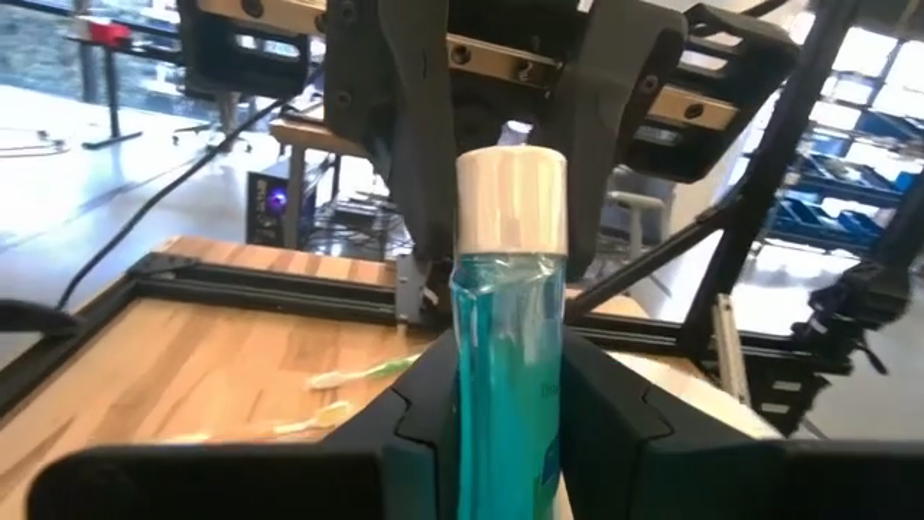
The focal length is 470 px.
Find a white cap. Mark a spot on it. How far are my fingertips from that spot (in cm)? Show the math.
Where the fingertips would meet: at (508, 346), depth ≈ 11.0 cm
White cap: at (511, 195), depth ≈ 8.4 cm
Ahead = object depth − fingertip depth = 8.4 − 11.0 = -2.6 cm
Right of the fingertips ≈ -0.2 cm
Down from the fingertips ≈ -3.1 cm
Distance = √(ahead² + right² + down²) = √((-2.6)² + (-0.2)² + (-3.1)²) = 4.1 cm
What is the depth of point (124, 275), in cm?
53.5
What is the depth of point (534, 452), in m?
0.081
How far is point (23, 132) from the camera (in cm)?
334.4
